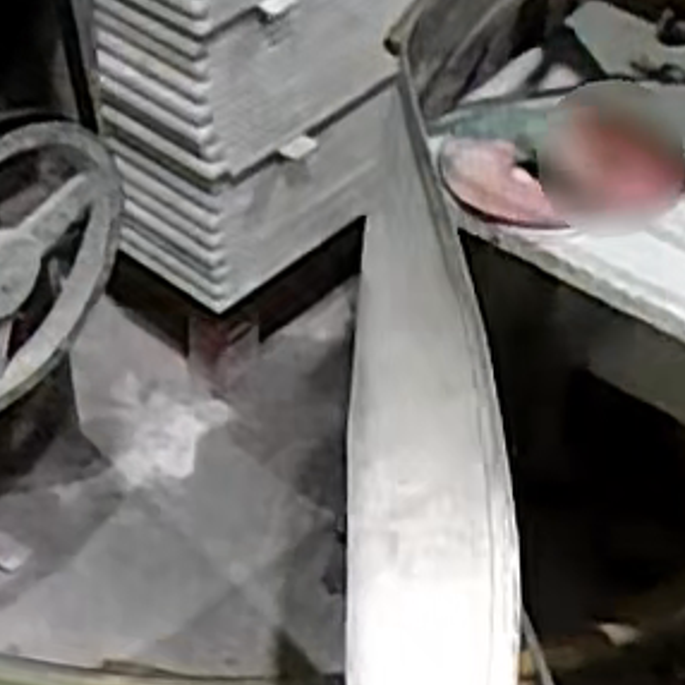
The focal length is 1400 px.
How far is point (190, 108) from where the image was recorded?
119.2 cm

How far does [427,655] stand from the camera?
60.4cm

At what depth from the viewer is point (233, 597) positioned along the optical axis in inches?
53.22

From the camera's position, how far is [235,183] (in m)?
1.265

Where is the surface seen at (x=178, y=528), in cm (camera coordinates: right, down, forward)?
(-16.5, 18.6, 138.5)

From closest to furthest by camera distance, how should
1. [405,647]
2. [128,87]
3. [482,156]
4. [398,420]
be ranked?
[405,647] < [398,420] < [482,156] < [128,87]

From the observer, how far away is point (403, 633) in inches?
24.34

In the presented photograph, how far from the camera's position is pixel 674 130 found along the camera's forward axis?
844 millimetres

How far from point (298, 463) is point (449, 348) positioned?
2.498 feet

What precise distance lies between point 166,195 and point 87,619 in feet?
1.343

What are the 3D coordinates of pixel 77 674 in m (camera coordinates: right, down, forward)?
(-0.241, 0.302, 1.239)

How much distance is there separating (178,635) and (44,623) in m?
0.130

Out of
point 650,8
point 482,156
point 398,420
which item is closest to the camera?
point 398,420

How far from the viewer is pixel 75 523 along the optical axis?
1.367m

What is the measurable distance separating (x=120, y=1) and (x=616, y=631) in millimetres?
677

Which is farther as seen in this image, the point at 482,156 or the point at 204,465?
the point at 204,465

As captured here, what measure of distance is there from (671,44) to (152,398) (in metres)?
0.733

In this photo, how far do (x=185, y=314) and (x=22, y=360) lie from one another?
1.771 ft

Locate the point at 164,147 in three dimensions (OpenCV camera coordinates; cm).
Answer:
(-15.6, -16.9, 122.9)

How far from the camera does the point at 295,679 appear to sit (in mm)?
1266

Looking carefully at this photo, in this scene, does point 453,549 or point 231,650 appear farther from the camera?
point 231,650

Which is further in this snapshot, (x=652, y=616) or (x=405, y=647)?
(x=652, y=616)

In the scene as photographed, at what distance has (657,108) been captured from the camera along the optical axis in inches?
33.33
